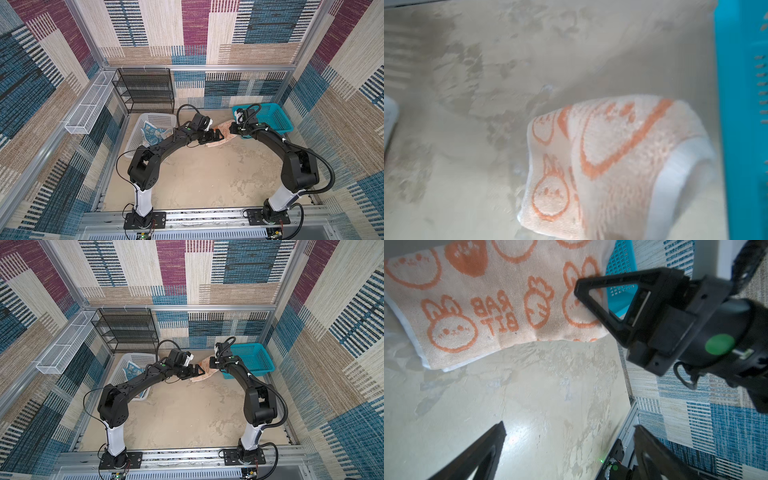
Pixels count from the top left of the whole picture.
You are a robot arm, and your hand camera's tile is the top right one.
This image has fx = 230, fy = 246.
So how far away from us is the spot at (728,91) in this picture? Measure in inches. Relative to the camera, the spot at (728,91) sits at a depth of 5.2 in.
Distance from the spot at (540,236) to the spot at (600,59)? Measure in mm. Going straight from the spot at (600,59) to the spot at (540,236) covers 207 mm.
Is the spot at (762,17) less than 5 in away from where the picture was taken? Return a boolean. false
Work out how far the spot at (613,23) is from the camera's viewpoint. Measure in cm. The distance between the lens and the spot at (613,23) is 29.1 cm.
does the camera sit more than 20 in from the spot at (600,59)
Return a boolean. false
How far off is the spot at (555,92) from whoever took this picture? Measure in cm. From where the picture was taken, the spot at (555,92) is about 30.4 cm away.
